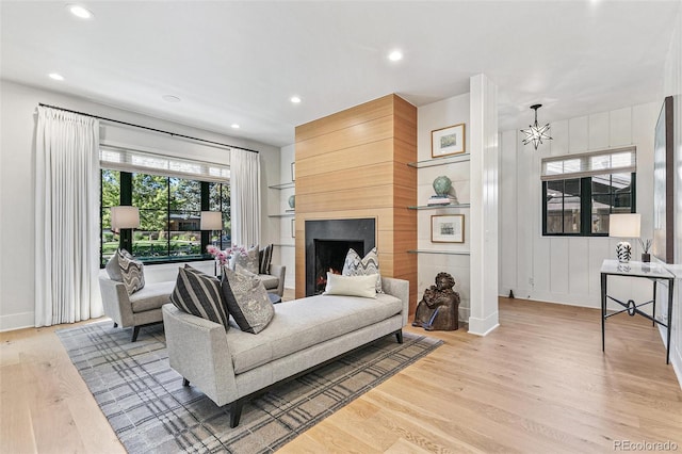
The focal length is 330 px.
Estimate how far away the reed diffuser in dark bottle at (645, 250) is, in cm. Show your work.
Opposite edges: (645, 238), (645, 262)
Real span: about 25.6 cm
Span in pixels = 262 - 238 = 24 px
Distance = focal length * real span / span in pixels = 330 * 25.6 / 24 = 352.0 cm
